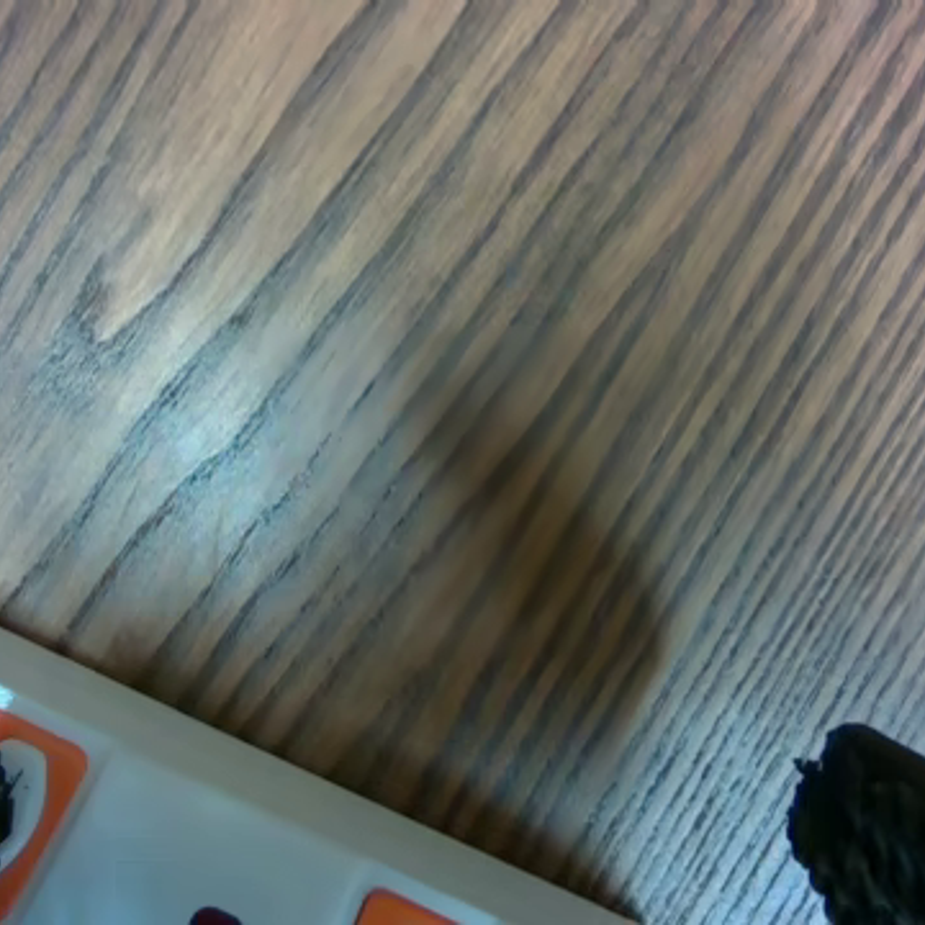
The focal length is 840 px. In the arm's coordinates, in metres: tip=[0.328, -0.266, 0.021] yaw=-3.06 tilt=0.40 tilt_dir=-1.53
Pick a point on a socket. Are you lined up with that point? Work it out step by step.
Socket: pixel (247, 836)
Going straight down, the gripper lands at: (412, 686)
Offset right in the image ≈ -0.021 m
Offset up in the image ≈ -0.012 m
Image right, in the arm's axes = (cos(yaw), sin(yaw)) = (cos(-3.06), sin(-3.06)) = (-0.997, -0.082)
Image up, in the arm's axes = (-sin(yaw), cos(yaw)) = (0.082, -0.997)
Move = offset right · image right + offset up · image up = -0.021 · (-0.997, -0.082) + (-0.012) · (0.082, -0.997) = (0.020, 0.014) m
New position = tip + move = (0.328, -0.266) + (0.020, 0.014) = (0.348, -0.252) m
Length of the move = √(0.020² + 0.014²) = 0.024 m
Lined up (within 0.02 m)? 0.024 ≥ 0.02, so no
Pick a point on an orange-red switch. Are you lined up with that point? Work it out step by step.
Orange-red switch: pixel (26, 769)
Going straight down, the gripper lands at: (412, 686)
Offset right in the image ≈ -0.048 m
Offset up in the image ≈ -0.004 m
Image right, in the arm's axes = (cos(yaw), sin(yaw)) = (cos(-3.06), sin(-3.06)) = (-0.997, -0.082)
Image up, in the arm's axes = (-sin(yaw), cos(yaw)) = (0.082, -0.997)
Move = offset right · image right + offset up · image up = -0.048 · (-0.997, -0.082) + (-0.004) · (0.082, -0.997) = (0.048, 0.008) m
New position = tip + move = (0.328, -0.266) + (0.048, 0.008) = (0.376, -0.258) m
Length of the move = √(0.048² + 0.008²) = 0.049 m
Lined up (within 0.02 m)? 0.049 ≥ 0.02, so no
